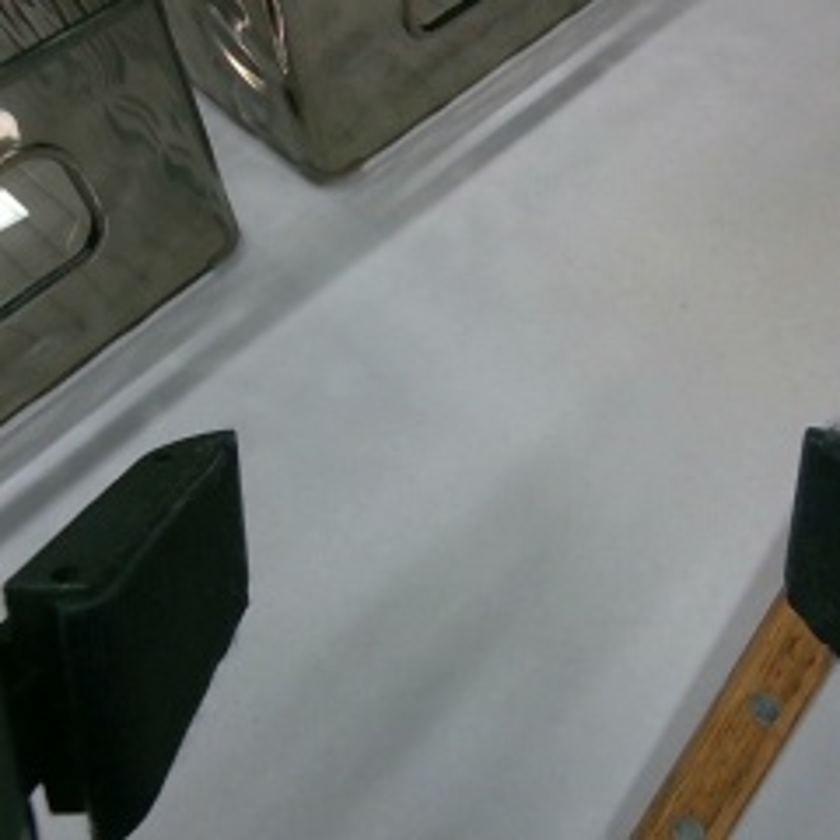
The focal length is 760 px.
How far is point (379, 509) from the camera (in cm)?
17.6
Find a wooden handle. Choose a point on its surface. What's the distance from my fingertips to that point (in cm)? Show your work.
Where the fingertips would meet: at (522, 470), depth ≈ 11.4 cm
Wooden handle: at (782, 673), depth ≈ 15.0 cm
Forward = object depth - fingertip depth = 15.0 - 11.4 = 3.6 cm
Right of the fingertips ≈ 5.5 cm
Down from the fingertips ≈ 4.3 cm
Distance = sqrt(forward^2 + right^2 + down^2) = sqrt(3.6^2 + 5.5^2 + 4.3^2) = 7.9 cm
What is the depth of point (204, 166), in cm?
18.2
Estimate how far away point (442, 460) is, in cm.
18.2
